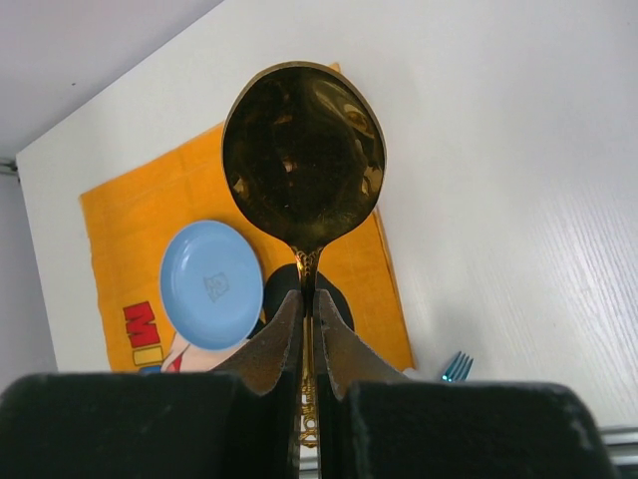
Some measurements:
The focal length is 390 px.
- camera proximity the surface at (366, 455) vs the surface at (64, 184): The surface at (366, 455)
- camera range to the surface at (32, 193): 83.7 centimetres
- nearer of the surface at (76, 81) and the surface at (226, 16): The surface at (226, 16)
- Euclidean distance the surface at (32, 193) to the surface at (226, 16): 58.2 centimetres
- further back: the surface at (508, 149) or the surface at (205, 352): The surface at (205, 352)
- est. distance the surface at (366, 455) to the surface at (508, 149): 47.6 centimetres
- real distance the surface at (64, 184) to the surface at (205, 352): 47.8 centimetres
